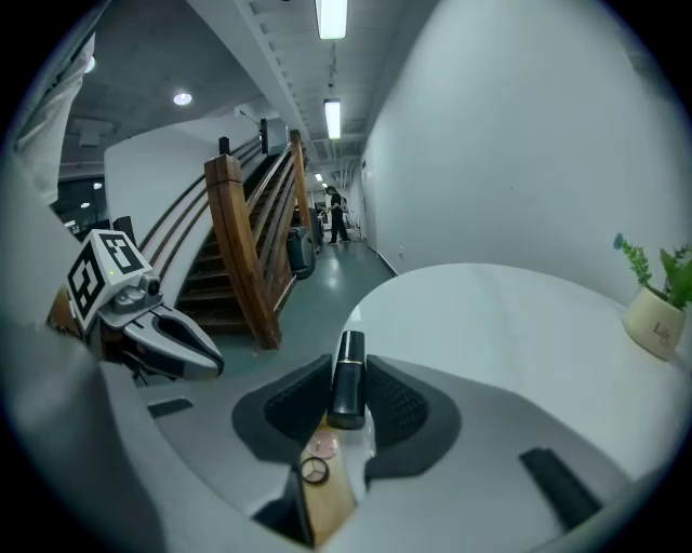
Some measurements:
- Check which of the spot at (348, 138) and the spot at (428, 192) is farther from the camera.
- the spot at (348, 138)
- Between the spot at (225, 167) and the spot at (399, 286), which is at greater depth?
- the spot at (225, 167)
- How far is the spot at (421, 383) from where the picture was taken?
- 2.7 inches
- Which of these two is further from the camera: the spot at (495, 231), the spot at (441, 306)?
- the spot at (495, 231)
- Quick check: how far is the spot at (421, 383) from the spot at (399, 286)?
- 9.3 inches
